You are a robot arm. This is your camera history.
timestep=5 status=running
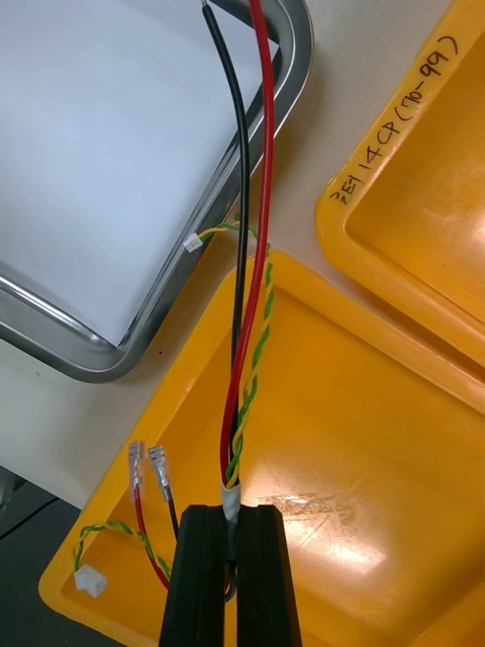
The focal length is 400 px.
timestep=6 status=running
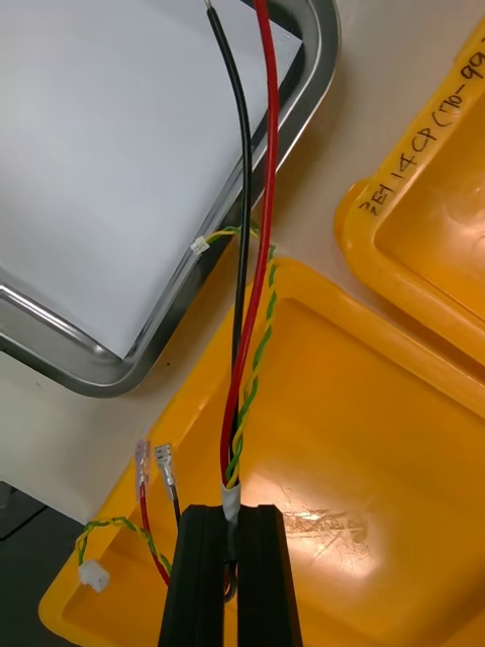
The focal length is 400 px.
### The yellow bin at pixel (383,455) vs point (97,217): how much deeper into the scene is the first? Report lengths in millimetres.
Estimated 43 mm.

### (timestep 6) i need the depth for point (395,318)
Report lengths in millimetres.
Point (395,318) sits about 224 mm away.

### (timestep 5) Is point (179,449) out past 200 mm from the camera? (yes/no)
yes

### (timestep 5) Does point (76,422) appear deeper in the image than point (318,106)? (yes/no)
yes

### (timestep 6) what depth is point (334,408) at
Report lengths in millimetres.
278 mm.

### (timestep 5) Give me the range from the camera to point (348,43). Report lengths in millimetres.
Its depth is about 222 mm.

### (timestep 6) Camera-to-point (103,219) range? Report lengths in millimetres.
I'd say 246 mm.

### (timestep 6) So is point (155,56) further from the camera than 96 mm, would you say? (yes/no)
yes

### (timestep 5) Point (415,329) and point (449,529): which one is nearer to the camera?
Point (415,329) is closest.

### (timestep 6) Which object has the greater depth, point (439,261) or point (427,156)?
My answer is point (439,261).

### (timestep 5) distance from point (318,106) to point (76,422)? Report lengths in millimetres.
Roughly 283 mm.

